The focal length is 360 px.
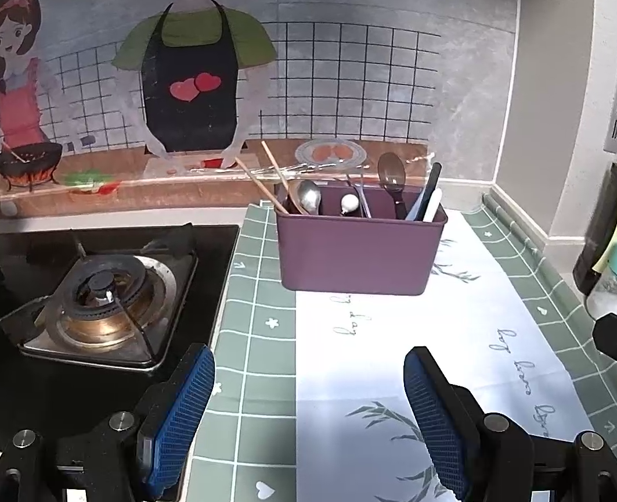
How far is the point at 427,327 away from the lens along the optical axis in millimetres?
382

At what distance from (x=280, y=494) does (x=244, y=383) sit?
11.4 centimetres

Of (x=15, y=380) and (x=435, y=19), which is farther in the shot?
(x=435, y=19)

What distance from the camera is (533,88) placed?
44.7 centimetres

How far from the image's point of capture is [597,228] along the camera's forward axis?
41.0 centimetres

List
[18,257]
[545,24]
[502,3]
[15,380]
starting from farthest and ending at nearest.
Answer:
[18,257] → [502,3] → [545,24] → [15,380]

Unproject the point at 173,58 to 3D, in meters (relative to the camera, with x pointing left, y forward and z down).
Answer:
(0.215, 0.483, -0.308)

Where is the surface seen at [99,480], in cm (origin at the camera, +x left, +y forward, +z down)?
(4.3, 5.2, 4.7)

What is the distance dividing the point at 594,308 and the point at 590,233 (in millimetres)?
130

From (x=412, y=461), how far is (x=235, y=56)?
0.569 meters

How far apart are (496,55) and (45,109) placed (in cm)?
82.0

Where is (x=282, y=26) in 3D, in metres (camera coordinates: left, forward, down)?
(0.039, 0.466, -0.341)

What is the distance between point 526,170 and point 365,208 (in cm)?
31.2

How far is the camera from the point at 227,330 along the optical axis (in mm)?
365

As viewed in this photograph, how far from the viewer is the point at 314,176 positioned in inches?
23.77

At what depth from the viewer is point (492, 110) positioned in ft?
1.760

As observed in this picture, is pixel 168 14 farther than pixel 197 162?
No

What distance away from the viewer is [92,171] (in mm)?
579

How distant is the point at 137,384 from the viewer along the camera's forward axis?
0.301 m

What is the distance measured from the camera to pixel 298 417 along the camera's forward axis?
289 mm

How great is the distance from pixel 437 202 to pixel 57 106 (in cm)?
66.2

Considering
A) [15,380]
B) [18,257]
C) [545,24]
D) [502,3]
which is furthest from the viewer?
[18,257]

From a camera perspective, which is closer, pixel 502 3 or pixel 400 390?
pixel 400 390
